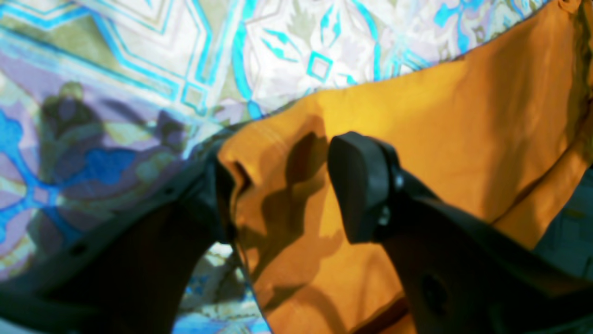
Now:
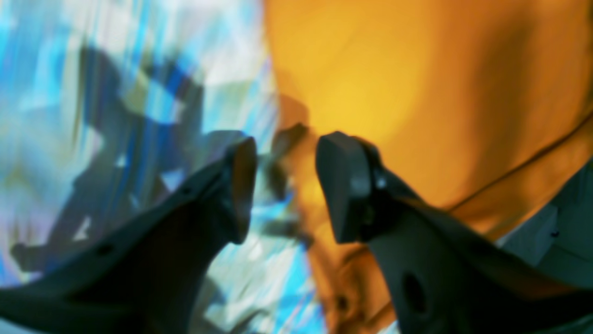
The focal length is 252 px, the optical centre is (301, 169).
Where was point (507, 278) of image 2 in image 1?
on the gripper
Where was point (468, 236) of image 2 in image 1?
on the gripper
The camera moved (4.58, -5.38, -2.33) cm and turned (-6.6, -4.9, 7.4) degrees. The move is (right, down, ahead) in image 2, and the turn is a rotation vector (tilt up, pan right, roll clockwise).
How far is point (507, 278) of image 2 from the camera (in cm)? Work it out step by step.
Match in image 1: it moves with the camera, so can't triangulate
Depth ≈ 4.9 cm
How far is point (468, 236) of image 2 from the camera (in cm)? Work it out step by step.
Match in image 1: it moves with the camera, so can't triangulate
Depth ≈ 6.1 cm
